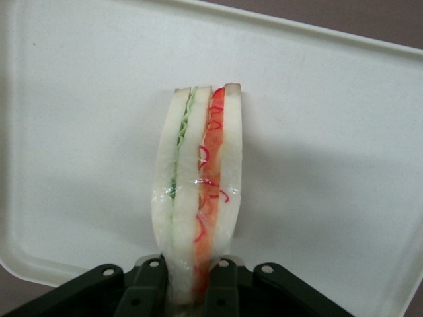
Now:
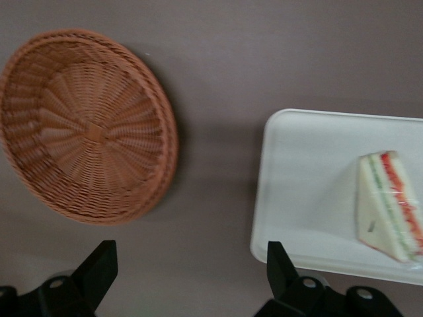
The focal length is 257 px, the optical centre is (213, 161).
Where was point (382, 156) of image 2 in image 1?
[211, 94]
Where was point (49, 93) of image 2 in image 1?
out of view
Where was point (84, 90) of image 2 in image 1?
out of view
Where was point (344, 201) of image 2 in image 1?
[152, 177]
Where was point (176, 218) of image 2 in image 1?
out of view
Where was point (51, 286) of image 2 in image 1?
on the gripper
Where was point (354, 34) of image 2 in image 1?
out of view
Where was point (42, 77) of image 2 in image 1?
out of view
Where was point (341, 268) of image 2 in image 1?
hidden
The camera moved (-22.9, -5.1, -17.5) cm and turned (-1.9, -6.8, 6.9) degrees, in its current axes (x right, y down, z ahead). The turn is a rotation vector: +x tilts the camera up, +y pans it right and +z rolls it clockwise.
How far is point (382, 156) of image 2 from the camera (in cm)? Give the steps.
In image 1: (211, 94)
Lens distortion: small
With the camera's turn undone = (211, 94) rotated by (1.9, 6.8, -6.9) degrees = (233, 83)
Shift in x = 233 - 382 = -149 px
Pixels from centre = 233 - 213 = 20 px
Depth = (focal length · move right - pixels from centre · move ahead) / shift = (257 · (-22.9) - 20 · (-17.5)) / (-149) = (-5885.3 - (-350)) / (-149) = -5535.3 / (-149) = 37.1 cm
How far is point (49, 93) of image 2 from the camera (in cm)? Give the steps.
In image 1: out of view, so can't triangulate
Depth ≈ 41.0 cm
